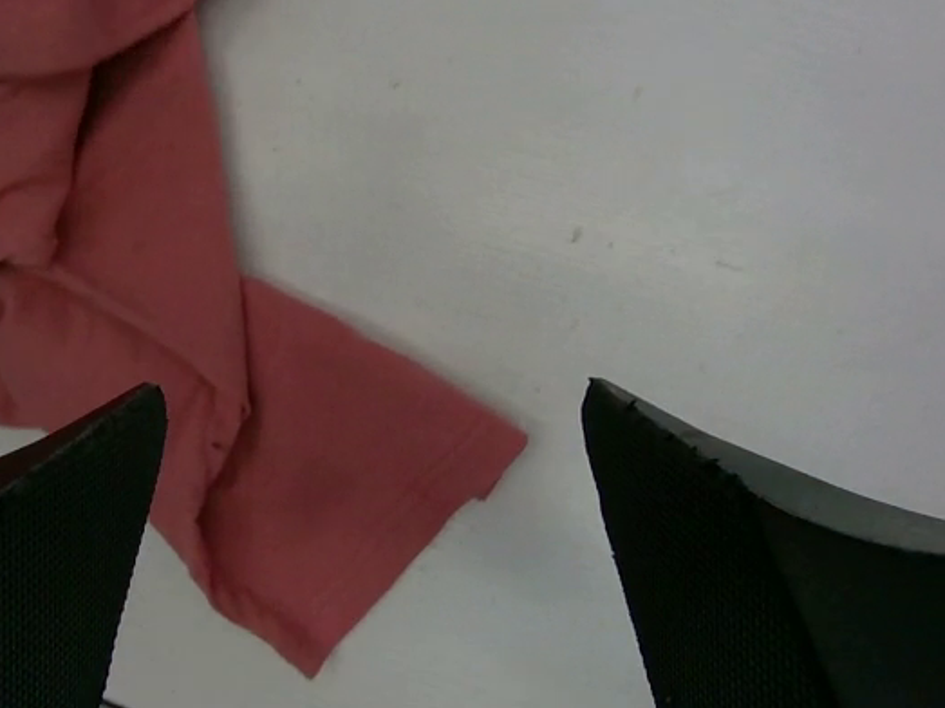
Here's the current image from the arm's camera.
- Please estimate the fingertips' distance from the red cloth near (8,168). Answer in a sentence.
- I'd put it at 23.1 centimeters.
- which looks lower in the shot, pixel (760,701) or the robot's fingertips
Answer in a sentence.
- Pixel (760,701) is lower in the shot.
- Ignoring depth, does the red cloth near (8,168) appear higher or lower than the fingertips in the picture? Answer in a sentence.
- In the picture, the red cloth near (8,168) appears higher than the fingertips.
